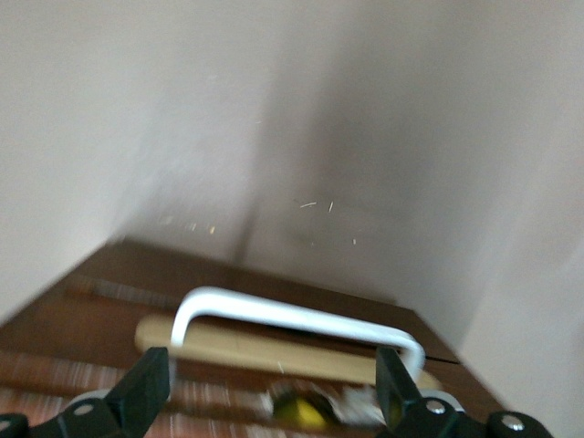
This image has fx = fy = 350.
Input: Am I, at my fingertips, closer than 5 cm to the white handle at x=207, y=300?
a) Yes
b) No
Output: b
